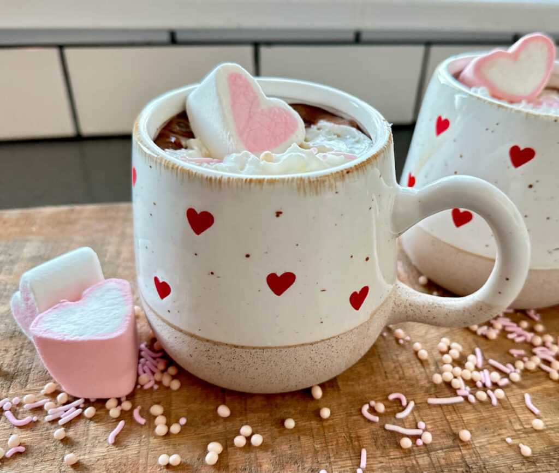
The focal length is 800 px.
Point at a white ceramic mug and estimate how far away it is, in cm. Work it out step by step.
Pixel: (295, 254)
Edges: (135, 254), (527, 251)
Size in the image = sqrt((527 - 135)^2 + (254 - 251)^2) = 392 px
Actual size ≈ 12.8 cm
Depth = focal length * actual size / size in the image = 800 * 12.8 / 392 = 26.1 cm
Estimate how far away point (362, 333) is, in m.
0.279
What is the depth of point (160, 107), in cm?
28.5
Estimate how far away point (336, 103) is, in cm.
30.3
